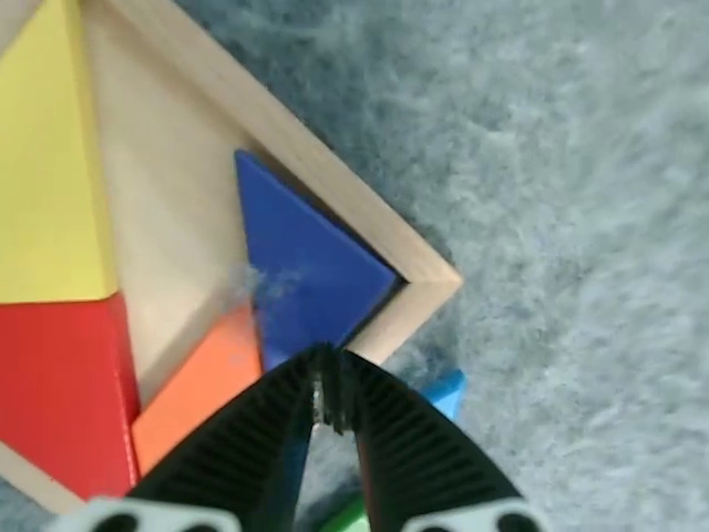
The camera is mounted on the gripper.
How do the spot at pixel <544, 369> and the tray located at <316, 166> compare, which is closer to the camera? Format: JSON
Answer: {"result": "tray located at <316, 166>"}
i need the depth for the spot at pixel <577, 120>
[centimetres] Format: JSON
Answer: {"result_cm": 12.6}
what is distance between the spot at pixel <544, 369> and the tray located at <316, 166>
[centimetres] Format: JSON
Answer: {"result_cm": 8.3}
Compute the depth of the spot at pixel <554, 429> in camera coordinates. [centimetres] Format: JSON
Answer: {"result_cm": 14.3}
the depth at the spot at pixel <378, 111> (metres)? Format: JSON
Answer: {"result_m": 0.123}
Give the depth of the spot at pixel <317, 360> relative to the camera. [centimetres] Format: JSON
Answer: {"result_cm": 11.4}
